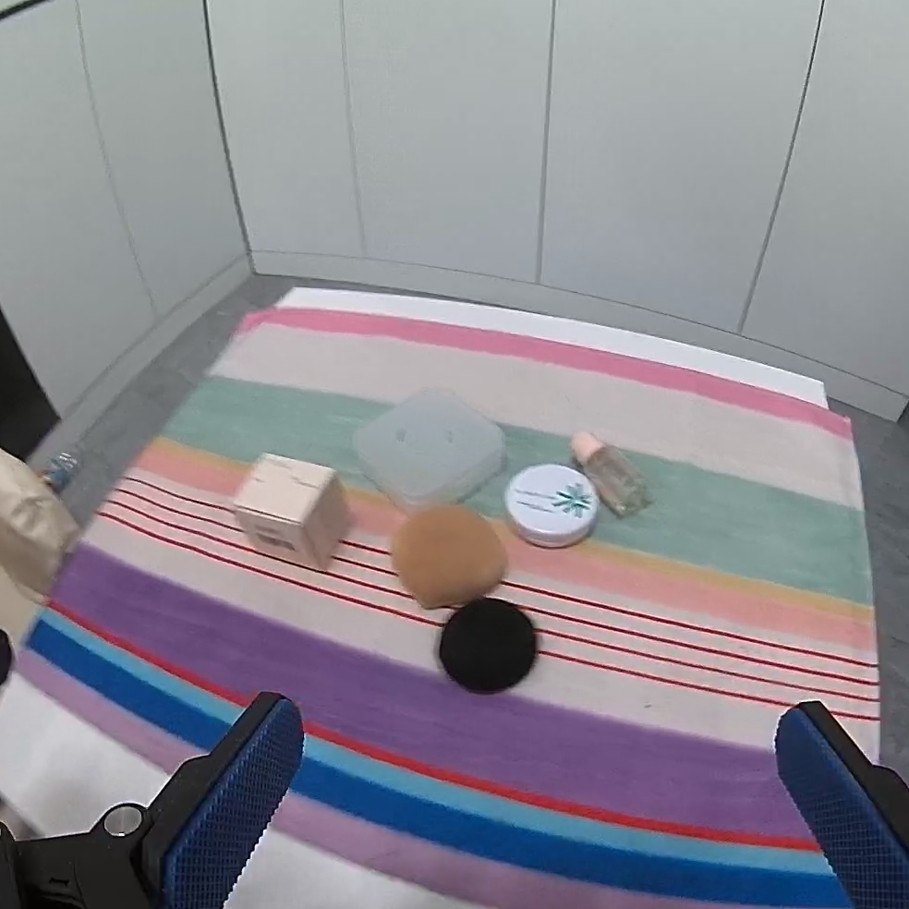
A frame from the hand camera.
Would you advise leaving a smaller empty area for the striped cloth at (617, 795) than for the white round compact at (551, 500) on a desk?
1. no
2. yes
1. no
Which would leave more of the scene visible when the robot holds it up to its camera, the black round sponge at (489, 641) or the striped cloth at (617, 795)?
1. the striped cloth
2. the black round sponge
2. the black round sponge
